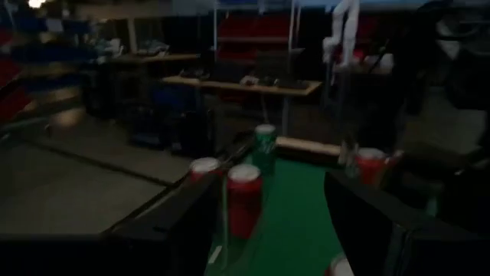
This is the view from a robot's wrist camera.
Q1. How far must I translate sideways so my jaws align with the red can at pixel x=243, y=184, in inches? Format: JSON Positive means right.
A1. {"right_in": -0.6}

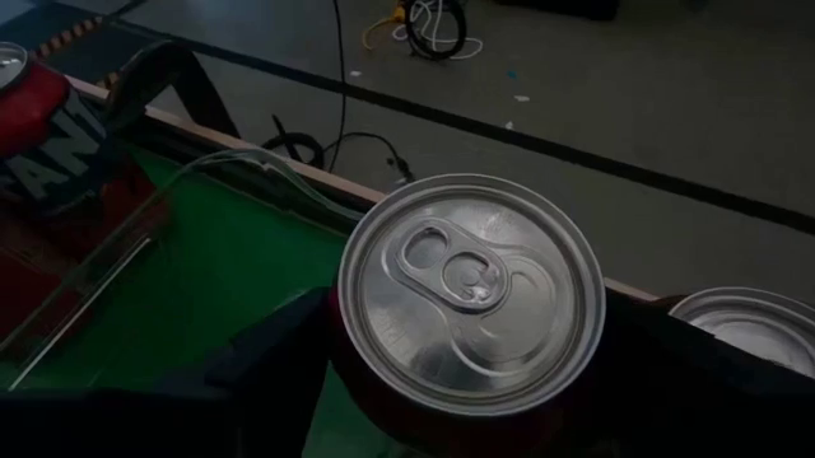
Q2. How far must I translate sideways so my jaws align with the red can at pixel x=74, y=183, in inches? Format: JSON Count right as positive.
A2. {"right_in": -7.4}

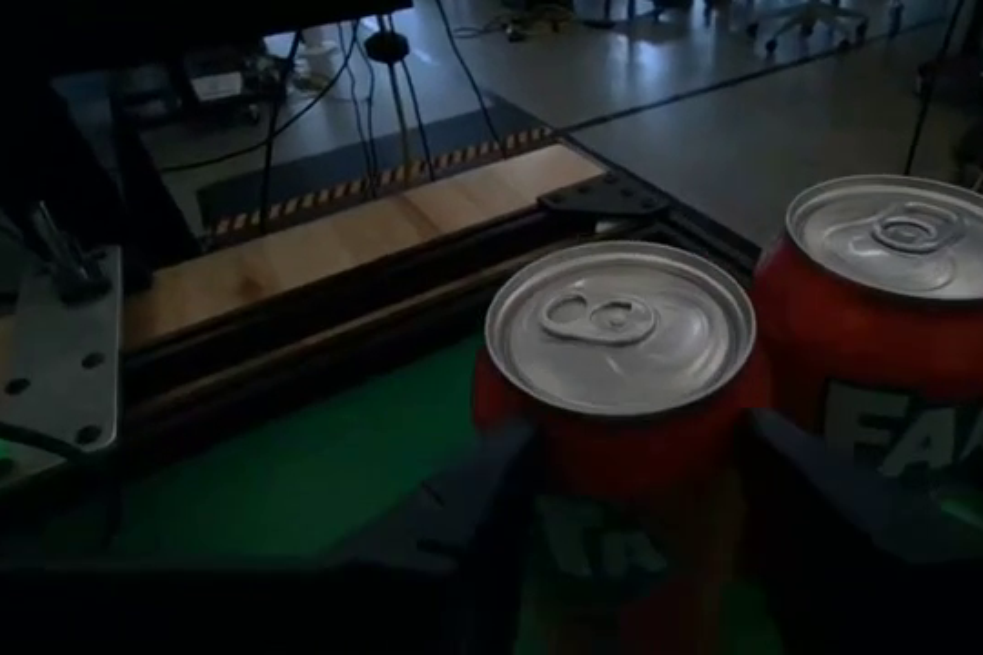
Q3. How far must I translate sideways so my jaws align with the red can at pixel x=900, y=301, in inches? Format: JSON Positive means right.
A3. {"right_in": 2.3}

